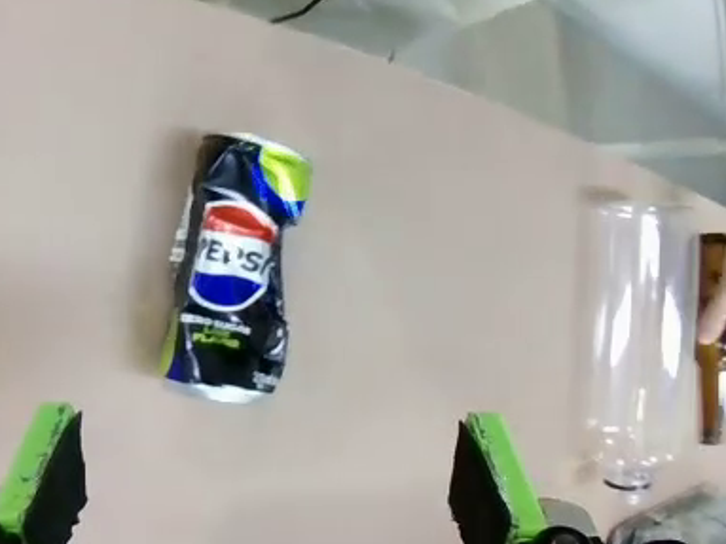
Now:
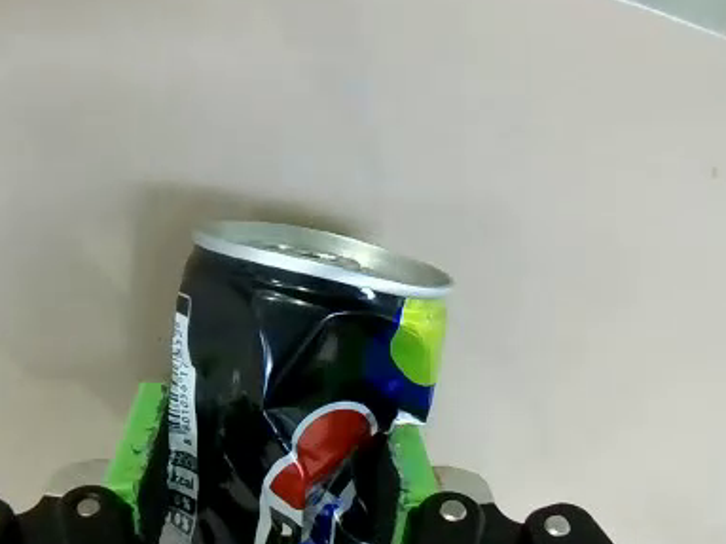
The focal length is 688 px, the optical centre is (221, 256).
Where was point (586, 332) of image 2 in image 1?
[403, 242]
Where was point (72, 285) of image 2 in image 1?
[173, 179]
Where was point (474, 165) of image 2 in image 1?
[345, 149]
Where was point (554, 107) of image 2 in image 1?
[383, 126]
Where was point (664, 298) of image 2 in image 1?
[445, 232]
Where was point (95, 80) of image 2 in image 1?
[190, 87]
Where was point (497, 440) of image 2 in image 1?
[361, 294]
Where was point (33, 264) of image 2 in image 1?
[156, 167]
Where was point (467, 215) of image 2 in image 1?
[342, 171]
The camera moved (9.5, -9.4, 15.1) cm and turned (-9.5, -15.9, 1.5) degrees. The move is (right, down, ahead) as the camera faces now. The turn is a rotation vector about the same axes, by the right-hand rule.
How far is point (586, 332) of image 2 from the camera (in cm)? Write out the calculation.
Match in image 1: (403, 242)
Lens distortion: too large to triangulate
Estimated depth ≈ 18.2 cm
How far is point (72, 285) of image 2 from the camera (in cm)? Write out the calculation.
Match in image 1: (173, 179)
Lens distortion: small
Without the rotation = (173, 179) rotated by (9.5, 15.9, -1.5) degrees = (364, 56)
Parallax in x = 364 - 72 = 292 px
Pixels from centre = 364 - 221 = 143 px
Depth = (focal length × move right - pixels from centre × move ahead) / parallax = (688 × 9.5 - 143 × 15.1) / 292 = (6536 - 2159.3) / 292 = 4376.7 / 292 = 15.0 cm
